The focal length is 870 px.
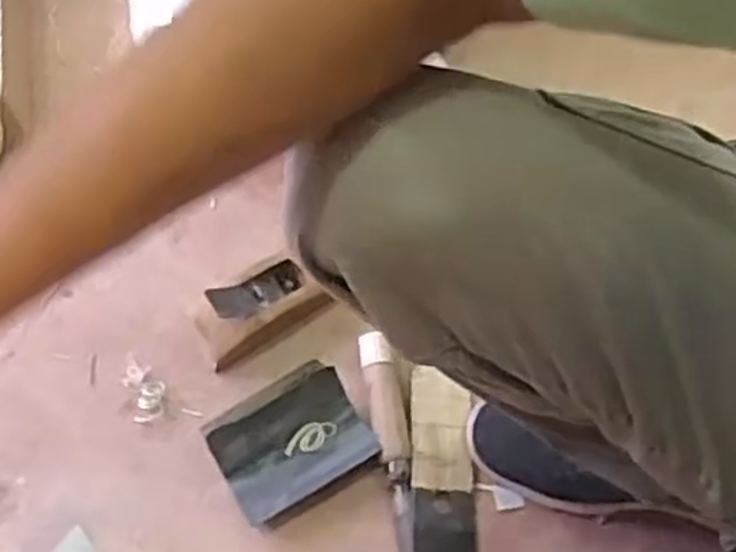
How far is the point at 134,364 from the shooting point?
0.733m

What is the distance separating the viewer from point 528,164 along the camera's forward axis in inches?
13.34

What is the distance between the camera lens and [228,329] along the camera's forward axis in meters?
0.724

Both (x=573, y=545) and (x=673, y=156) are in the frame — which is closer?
(x=673, y=156)

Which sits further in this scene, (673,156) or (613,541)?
(613,541)

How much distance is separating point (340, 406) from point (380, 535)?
0.110m

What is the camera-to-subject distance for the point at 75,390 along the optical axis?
0.734m

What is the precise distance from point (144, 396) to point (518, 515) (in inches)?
12.48

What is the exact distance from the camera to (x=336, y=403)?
0.723 m

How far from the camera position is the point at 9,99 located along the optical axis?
0.757 meters

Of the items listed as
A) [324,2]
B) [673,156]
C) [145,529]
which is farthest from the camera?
[145,529]

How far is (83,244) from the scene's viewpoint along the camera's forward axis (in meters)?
0.284

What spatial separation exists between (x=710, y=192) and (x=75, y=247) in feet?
0.876

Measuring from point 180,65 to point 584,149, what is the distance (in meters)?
0.168

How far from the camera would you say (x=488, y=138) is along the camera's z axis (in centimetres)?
34.0

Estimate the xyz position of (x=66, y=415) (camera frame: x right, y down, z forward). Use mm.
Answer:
(-248, 114, 726)

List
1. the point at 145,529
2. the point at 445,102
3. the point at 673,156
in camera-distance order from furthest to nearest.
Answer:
the point at 145,529 → the point at 673,156 → the point at 445,102

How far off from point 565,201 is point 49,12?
29.87 inches

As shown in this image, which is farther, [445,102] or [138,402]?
[138,402]

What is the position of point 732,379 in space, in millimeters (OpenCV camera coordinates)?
(162, 46, 382)

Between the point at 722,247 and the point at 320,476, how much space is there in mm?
404

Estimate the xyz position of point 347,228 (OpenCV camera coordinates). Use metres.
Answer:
(-0.008, -0.018, 0.332)

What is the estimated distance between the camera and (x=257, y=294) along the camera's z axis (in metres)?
0.737
